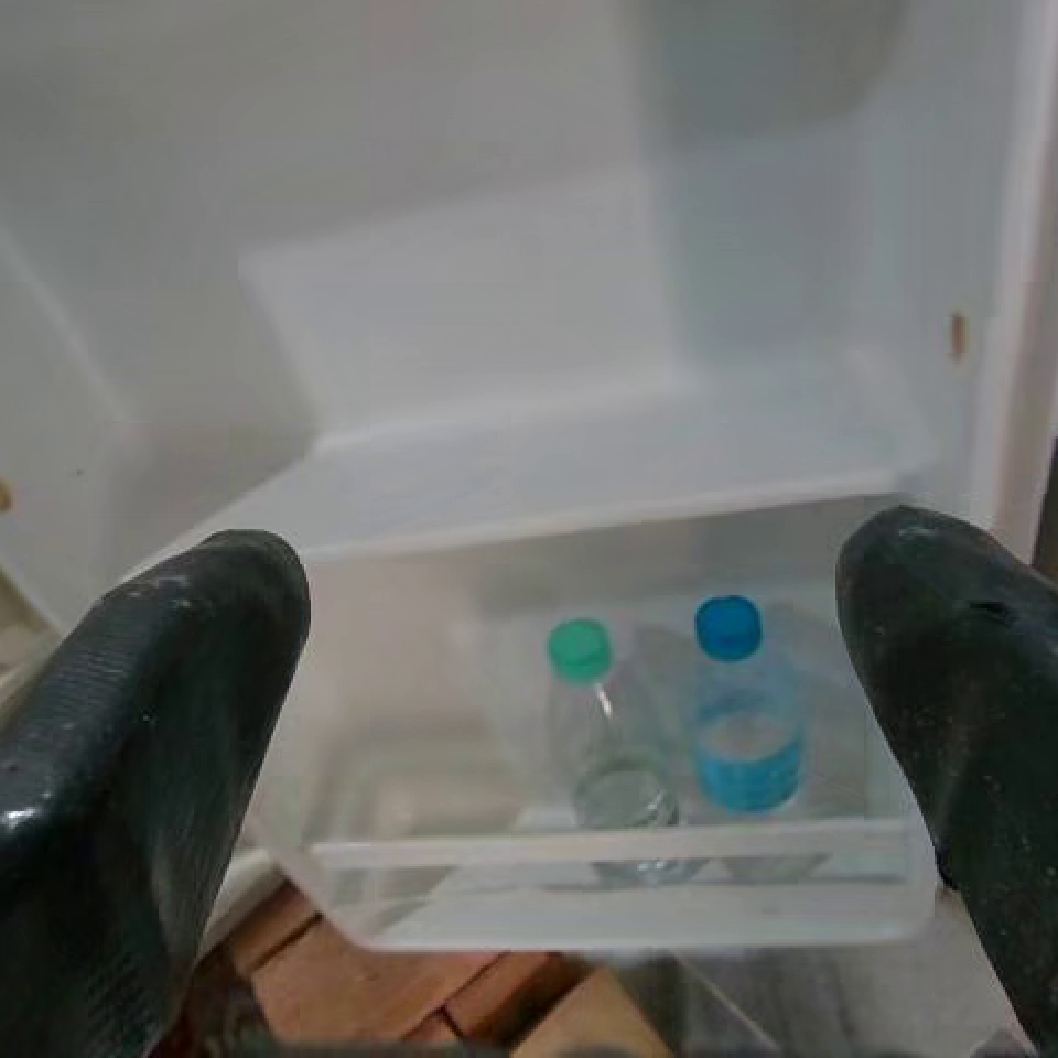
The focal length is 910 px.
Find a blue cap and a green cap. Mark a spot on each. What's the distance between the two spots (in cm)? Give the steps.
Blue cap: at (728, 618), depth ≈ 41.1 cm
Green cap: at (583, 655), depth ≈ 42.7 cm
Difference in the image plane ≈ 6.8 cm
Depth difference = 42.7 - 41.1 = 1.6 cm
Straight-line distance = √(difference in the image plane² + depth difference²) = √(6.8² + 1.6²) = 7.0 cm
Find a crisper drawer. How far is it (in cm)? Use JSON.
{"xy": [411, 803], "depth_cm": 55.6}
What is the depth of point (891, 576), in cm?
9.0
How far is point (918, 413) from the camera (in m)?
0.28
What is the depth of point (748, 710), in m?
0.44
